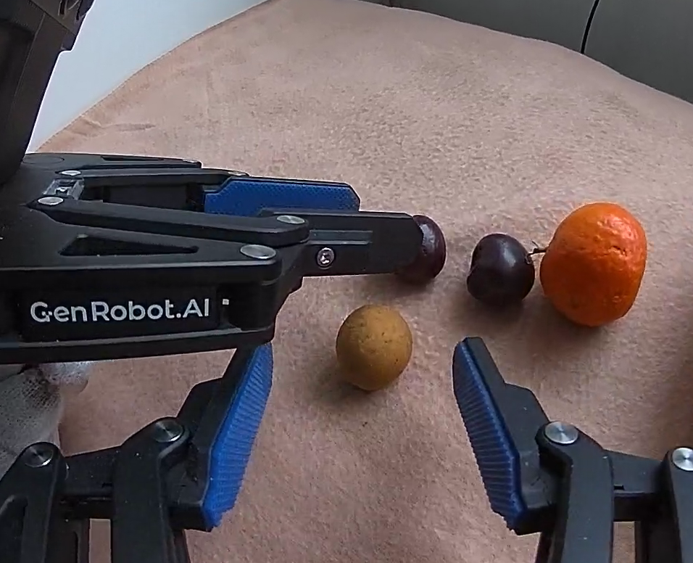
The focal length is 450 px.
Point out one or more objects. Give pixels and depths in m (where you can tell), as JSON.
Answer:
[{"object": "mandarin", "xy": [593, 262], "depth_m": 0.119}, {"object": "small brown round fruit", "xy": [374, 348], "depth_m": 0.137}, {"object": "dark red cherry", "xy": [428, 250]}]

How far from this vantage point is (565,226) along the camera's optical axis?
130mm

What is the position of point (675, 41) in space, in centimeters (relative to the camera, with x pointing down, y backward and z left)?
(-19.2, -25.7, -27.7)

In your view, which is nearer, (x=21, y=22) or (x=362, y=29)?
(x=21, y=22)

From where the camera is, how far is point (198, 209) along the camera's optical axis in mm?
145

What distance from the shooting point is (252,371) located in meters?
0.103

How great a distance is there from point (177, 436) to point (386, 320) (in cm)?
8.0

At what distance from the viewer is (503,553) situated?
0.109 m

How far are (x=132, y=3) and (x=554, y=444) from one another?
1.302ft

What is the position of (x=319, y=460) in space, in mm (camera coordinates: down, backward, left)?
(59, -138, 9)

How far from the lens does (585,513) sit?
5.6 centimetres

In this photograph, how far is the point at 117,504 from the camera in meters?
0.059

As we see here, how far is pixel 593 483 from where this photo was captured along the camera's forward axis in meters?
0.062

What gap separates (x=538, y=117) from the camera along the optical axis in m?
0.201

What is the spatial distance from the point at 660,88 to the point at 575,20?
0.331 feet

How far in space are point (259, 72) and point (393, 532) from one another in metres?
0.289

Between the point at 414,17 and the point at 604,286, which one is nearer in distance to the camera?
the point at 604,286

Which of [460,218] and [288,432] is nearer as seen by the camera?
[288,432]
